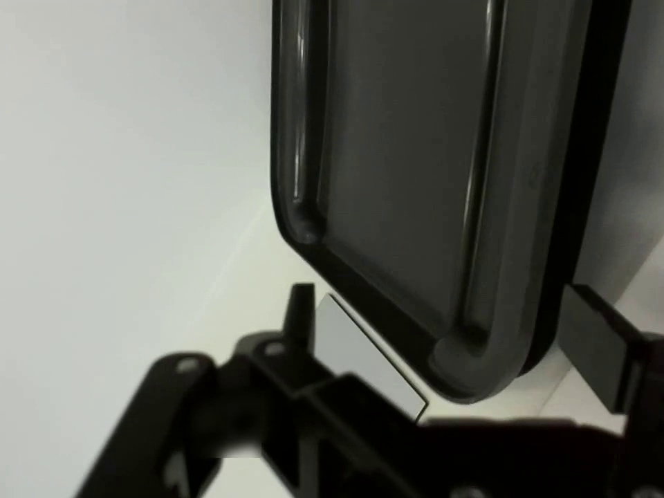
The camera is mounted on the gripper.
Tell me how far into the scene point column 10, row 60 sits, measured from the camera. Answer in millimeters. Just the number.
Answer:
576
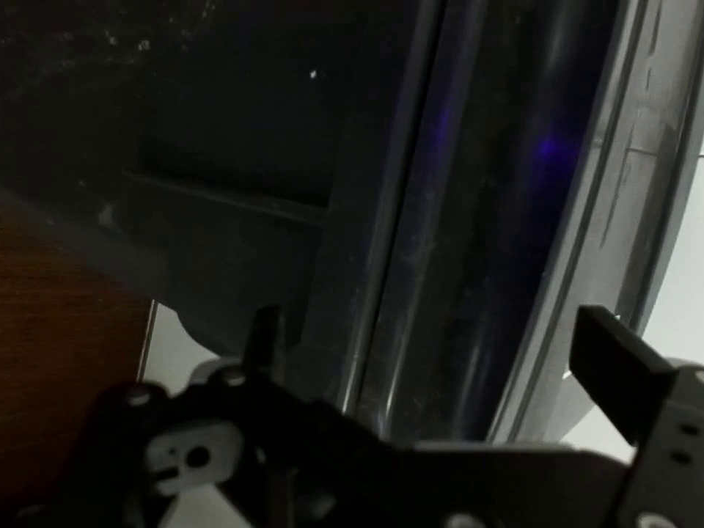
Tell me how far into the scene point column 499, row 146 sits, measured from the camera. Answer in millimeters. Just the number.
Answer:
220
